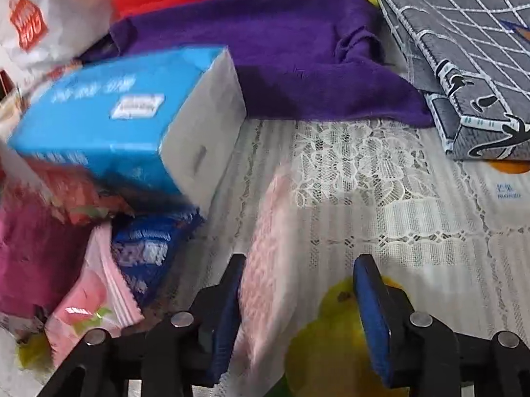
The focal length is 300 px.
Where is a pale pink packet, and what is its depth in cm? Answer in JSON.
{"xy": [268, 302], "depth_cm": 8.8}
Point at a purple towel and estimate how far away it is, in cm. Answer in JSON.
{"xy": [303, 50], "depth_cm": 24.7}
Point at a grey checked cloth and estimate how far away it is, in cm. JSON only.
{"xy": [461, 26], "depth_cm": 23.4}
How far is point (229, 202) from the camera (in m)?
0.153
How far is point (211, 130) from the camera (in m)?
0.145
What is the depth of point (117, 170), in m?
0.116
